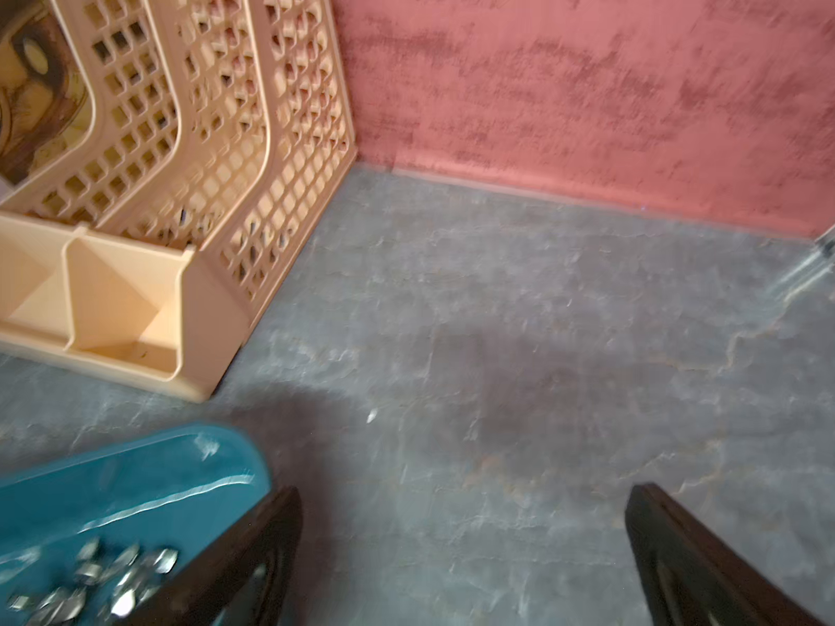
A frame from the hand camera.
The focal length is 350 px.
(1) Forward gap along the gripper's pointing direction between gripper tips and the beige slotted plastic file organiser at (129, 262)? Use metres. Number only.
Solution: 0.170
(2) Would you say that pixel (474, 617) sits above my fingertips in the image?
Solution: no
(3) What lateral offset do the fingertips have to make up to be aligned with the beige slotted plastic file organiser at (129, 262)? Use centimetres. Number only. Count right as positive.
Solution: -23.5
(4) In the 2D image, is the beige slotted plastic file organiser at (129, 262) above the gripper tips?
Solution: yes
